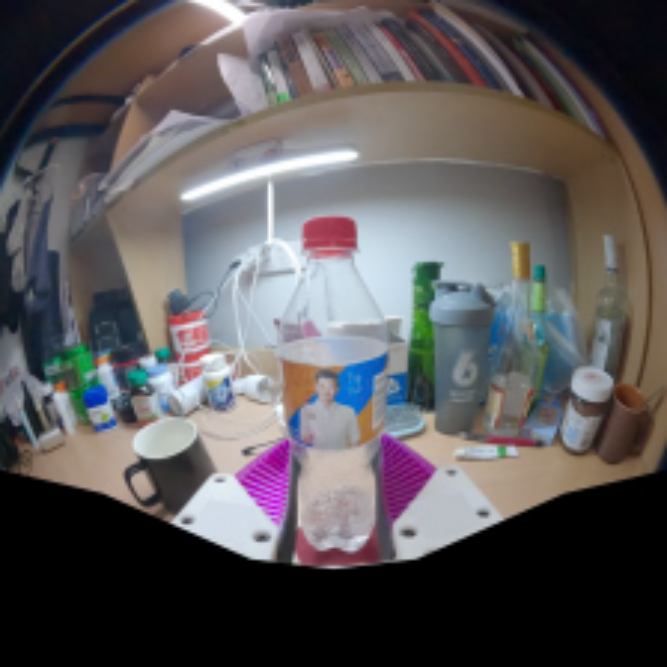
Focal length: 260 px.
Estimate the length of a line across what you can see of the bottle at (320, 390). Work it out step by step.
Physical span ~ 4.1 cm
Endpoints: (284, 390), (385, 390)
Span in the image = 385 - 284 = 101 px
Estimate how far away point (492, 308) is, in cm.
30.0
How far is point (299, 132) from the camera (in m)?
0.287
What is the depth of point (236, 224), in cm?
68.1
